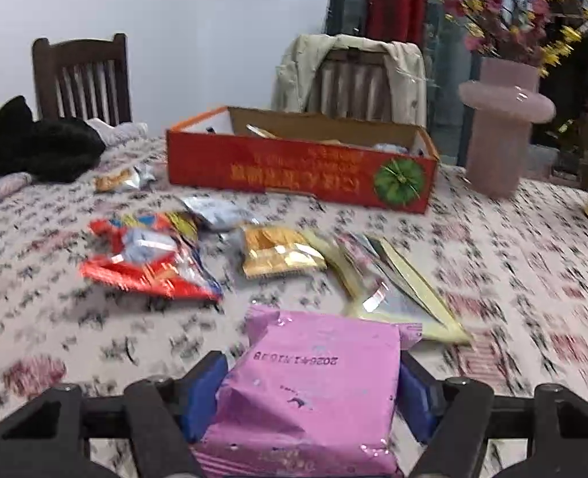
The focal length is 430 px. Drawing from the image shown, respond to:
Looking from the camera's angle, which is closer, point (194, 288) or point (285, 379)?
point (285, 379)

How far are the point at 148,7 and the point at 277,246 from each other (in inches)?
55.99

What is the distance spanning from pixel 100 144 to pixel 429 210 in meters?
0.489

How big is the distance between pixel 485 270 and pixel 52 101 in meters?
1.053

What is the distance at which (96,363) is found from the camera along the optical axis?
0.761 feet

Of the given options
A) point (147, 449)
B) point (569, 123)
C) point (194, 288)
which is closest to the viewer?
point (147, 449)

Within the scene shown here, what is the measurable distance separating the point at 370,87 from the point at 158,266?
49.40 inches

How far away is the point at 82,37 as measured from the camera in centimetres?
104.1

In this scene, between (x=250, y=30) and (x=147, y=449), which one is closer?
(x=147, y=449)

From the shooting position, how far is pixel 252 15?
5.872 ft

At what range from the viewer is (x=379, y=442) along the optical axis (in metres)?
0.098

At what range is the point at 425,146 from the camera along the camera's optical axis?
0.554 meters

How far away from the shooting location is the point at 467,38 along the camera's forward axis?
0.522 meters

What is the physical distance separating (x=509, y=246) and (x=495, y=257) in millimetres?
44

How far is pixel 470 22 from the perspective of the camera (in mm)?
512

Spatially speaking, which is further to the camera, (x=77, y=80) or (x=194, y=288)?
(x=77, y=80)

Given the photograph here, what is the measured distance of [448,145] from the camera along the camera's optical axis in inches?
80.80

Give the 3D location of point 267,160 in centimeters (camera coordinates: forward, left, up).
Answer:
(49.0, 3.1, 9.1)

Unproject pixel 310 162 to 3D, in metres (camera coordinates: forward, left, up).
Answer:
(0.480, -0.018, 0.087)

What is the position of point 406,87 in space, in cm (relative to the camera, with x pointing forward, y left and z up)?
(129.9, -36.2, 49.6)

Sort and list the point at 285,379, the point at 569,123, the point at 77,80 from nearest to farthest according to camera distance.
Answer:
the point at 285,379 → the point at 77,80 → the point at 569,123

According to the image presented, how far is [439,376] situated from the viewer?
0.240 metres

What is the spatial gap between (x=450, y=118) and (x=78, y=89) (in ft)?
5.574
